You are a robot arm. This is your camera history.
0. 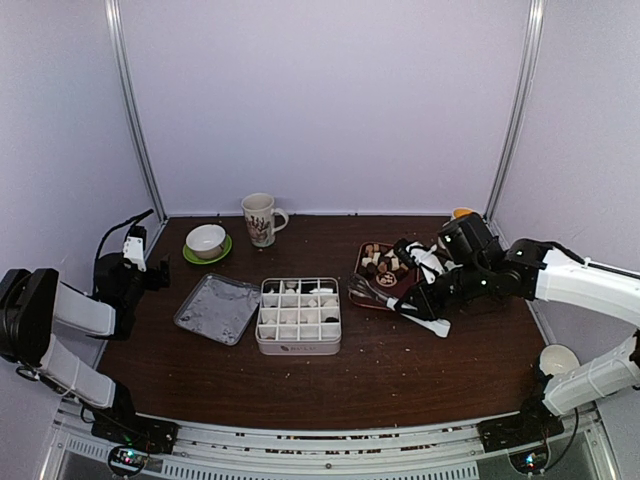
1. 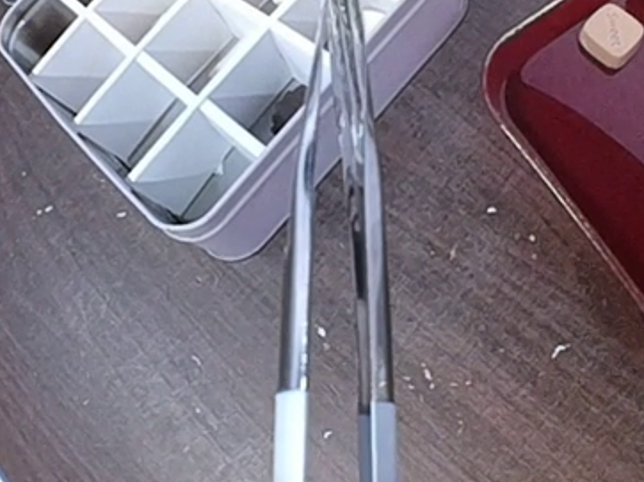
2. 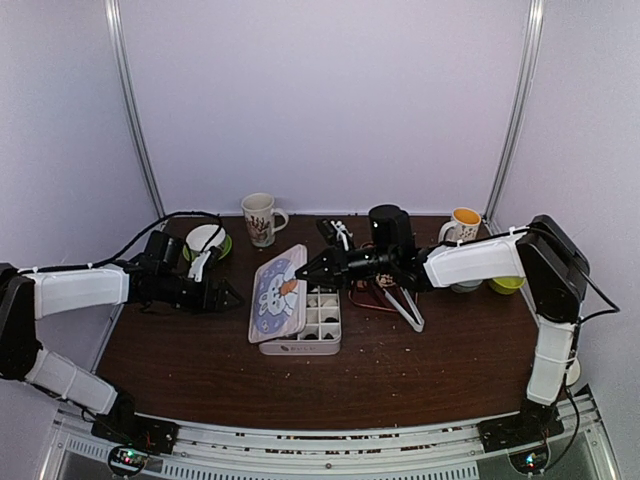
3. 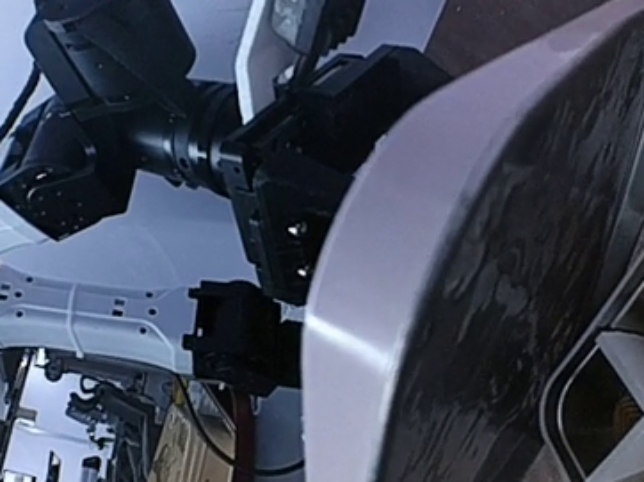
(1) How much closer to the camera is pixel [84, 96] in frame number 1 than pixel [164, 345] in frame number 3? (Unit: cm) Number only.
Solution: 18.3
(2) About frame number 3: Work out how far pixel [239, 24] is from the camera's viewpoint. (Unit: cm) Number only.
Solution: 58.9
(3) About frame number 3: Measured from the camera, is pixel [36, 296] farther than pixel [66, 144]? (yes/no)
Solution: yes
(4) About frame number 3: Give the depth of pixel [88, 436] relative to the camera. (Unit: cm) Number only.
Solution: 355.4
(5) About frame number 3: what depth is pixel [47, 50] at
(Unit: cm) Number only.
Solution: 26.1
